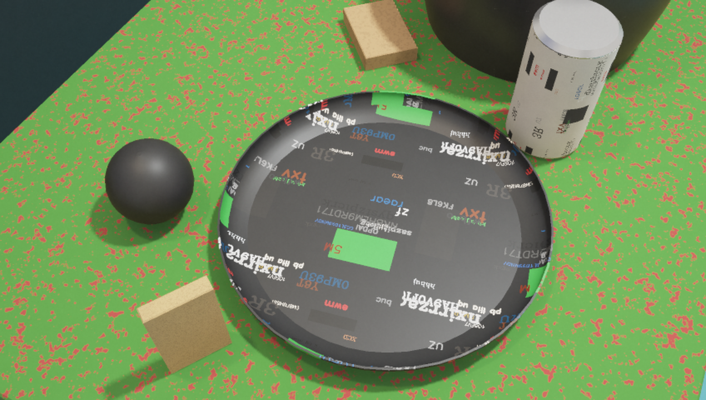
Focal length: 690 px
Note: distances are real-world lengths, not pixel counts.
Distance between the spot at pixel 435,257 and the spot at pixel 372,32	10 inches
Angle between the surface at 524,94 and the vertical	0 deg
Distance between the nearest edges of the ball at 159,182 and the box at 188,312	4 inches
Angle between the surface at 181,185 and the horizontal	70 deg
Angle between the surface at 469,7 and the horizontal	83 deg
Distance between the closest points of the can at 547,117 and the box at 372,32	4 inches
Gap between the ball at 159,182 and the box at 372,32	8 inches
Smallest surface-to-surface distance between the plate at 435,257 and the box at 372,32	2 inches
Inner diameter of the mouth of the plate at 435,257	10 inches
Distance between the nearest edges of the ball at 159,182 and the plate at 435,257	1 inch
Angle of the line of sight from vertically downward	36 deg
